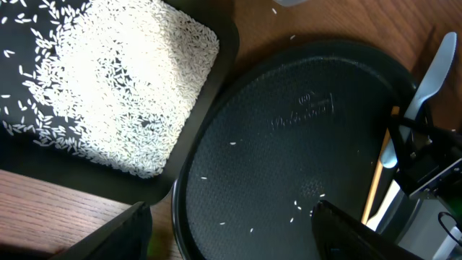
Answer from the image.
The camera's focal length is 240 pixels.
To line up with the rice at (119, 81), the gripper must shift left.
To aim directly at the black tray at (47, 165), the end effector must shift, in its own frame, down.
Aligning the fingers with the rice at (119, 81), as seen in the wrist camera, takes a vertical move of 1.8 centimetres up.
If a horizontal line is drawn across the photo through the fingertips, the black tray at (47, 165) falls above it.
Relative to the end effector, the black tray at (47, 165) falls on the left.
